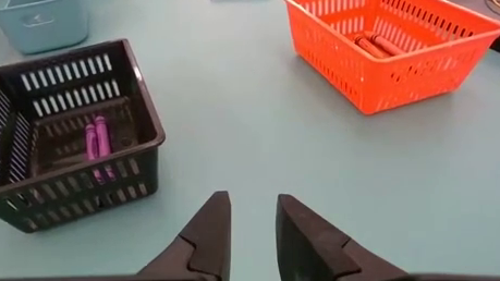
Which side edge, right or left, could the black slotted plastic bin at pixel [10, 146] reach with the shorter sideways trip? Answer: left
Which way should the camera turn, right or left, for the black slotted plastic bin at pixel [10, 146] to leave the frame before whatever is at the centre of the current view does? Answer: right
